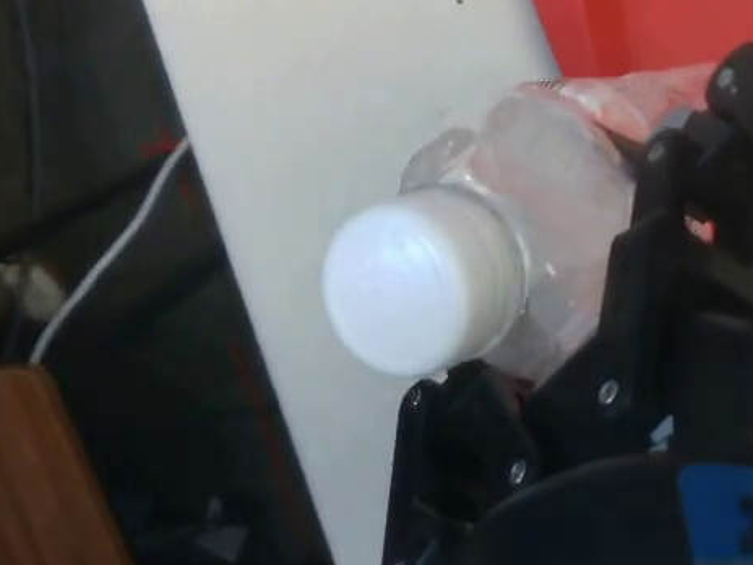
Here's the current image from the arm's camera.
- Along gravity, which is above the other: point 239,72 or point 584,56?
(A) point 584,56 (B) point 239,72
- (A)
